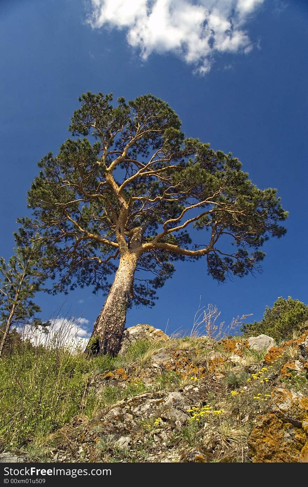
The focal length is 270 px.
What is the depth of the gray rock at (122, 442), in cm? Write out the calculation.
Opposite edges: (115, 442), (130, 442)
Physical size ≈ 17.2 cm
Size in the image = 130 − 115 = 15 px
Distance = focal length × physical size ÷ size in the image = 270 × 17.2 ÷ 15 = 309.6 cm
